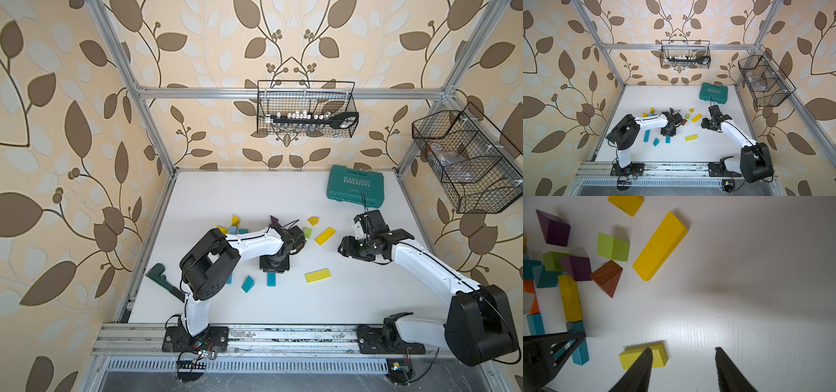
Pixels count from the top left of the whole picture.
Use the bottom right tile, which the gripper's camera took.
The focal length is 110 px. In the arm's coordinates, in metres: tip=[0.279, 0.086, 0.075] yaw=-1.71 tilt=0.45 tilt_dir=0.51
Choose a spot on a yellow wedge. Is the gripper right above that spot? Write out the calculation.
Yellow wedge: pixel (626, 204)
Going straight down, the gripper lands at: (695, 323)
Error right in the picture ~ -0.095 m
Error up in the picture ~ 0.154 m
Picture right, in the arm's axes = (cos(yaw), sin(yaw)) = (cos(-1.71), sin(-1.71)) = (-0.139, -0.990)
Picture up, in the arm's axes = (-sin(yaw), cos(yaw)) = (0.990, -0.139)
Move = error right * picture right + error up * picture up = -0.095 * (-0.139, -0.990) + 0.154 * (0.990, -0.139) = (0.166, 0.073) m
Goal = tip + move = (0.279, 0.086) + (0.166, 0.073) = (0.445, 0.159) m
Distance to move = sqrt(0.166**2 + 0.073**2) = 0.181 m
Lined up (within 0.02 m)? 0.181 >= 0.02, so no
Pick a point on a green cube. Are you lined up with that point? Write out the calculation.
Green cube: pixel (613, 246)
Going straight down, the gripper lands at: (695, 323)
Error right in the picture ~ -0.114 m
Error up in the picture ~ 0.102 m
Picture right, in the arm's axes = (cos(yaw), sin(yaw)) = (cos(-1.71), sin(-1.71)) = (-0.139, -0.990)
Picture up, in the arm's axes = (-sin(yaw), cos(yaw)) = (0.990, -0.139)
Move = error right * picture right + error up * picture up = -0.114 * (-0.139, -0.990) + 0.102 * (0.990, -0.139) = (0.117, 0.099) m
Goal = tip + move = (0.279, 0.086) + (0.117, 0.099) = (0.396, 0.185) m
Distance to move = sqrt(0.117**2 + 0.099**2) = 0.153 m
Lined up (within 0.02 m)? 0.153 >= 0.02, so no
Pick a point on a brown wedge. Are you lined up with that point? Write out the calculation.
Brown wedge: pixel (607, 277)
Going straight down, the gripper lands at: (695, 323)
Error right in the picture ~ -0.142 m
Error up in the picture ~ 0.063 m
Picture right, in the arm's axes = (cos(yaw), sin(yaw)) = (cos(-1.71), sin(-1.71)) = (-0.139, -0.990)
Picture up, in the arm's axes = (-sin(yaw), cos(yaw)) = (0.990, -0.139)
Move = error right * picture right + error up * picture up = -0.142 * (-0.139, -0.990) + 0.063 * (0.990, -0.139) = (0.082, 0.132) m
Goal = tip + move = (0.279, 0.086) + (0.082, 0.132) = (0.361, 0.218) m
Distance to move = sqrt(0.082**2 + 0.132**2) = 0.155 m
Lined up (within 0.02 m)? 0.155 >= 0.02, so no
